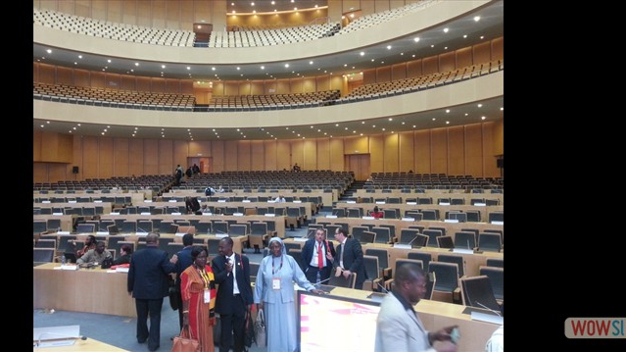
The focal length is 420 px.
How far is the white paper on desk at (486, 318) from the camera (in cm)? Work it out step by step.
Endpoints: (471, 313), (503, 320)
Actual size ≈ 26.1 cm
Size in pixels = √((503 - 471)² + (320 - 313)²) = 33 px
Distance = focal length · actual size / size in pixels = 420 · 26.1 / 33 = 332.2 cm
